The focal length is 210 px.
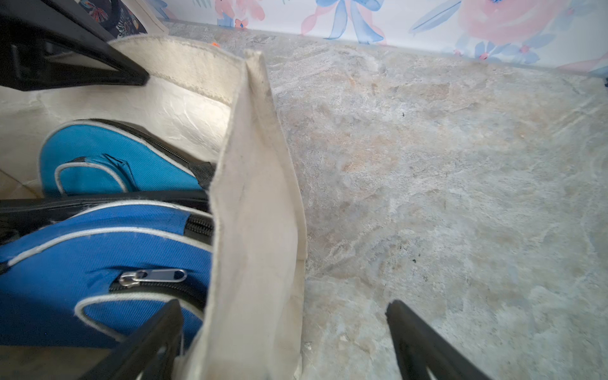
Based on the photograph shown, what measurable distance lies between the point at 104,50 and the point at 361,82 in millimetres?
432

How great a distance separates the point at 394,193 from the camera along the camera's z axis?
343 millimetres

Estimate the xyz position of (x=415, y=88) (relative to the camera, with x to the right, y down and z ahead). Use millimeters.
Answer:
(254, -193, 433)

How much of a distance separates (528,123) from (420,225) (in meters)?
0.286

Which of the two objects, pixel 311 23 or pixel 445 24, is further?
pixel 311 23

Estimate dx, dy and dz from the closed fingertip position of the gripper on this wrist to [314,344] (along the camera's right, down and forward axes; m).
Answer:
(0.030, 0.133, 0.177)

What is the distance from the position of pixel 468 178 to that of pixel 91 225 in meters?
0.467

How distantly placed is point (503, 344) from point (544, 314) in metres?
0.067

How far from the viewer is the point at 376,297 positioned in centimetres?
28.8

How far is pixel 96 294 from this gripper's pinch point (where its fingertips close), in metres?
0.134

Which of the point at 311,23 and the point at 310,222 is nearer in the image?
the point at 310,222

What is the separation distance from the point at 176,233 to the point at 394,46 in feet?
1.714

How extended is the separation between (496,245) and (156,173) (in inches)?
16.91

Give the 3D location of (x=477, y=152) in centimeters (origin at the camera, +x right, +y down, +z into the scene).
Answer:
(31.8, -6.0, 36.2)

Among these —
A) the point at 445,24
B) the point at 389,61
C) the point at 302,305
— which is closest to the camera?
the point at 302,305

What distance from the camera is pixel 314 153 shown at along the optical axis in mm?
386

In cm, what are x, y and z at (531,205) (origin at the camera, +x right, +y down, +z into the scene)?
(36.0, 2.1, 31.9)

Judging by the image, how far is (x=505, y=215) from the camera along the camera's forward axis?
0.316 m

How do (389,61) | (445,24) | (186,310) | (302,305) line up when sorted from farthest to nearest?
(389,61) → (445,24) → (302,305) → (186,310)

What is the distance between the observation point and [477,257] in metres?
0.296

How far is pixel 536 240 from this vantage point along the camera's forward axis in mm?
299

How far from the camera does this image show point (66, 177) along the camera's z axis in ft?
0.631

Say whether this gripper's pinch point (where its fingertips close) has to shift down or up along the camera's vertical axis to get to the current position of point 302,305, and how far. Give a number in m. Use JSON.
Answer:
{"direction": "down", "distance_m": 0.096}

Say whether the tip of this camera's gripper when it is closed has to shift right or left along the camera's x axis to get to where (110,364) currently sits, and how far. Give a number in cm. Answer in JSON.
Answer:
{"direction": "left", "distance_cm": 5.3}

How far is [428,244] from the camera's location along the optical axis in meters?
0.309

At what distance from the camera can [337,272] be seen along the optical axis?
0.305m
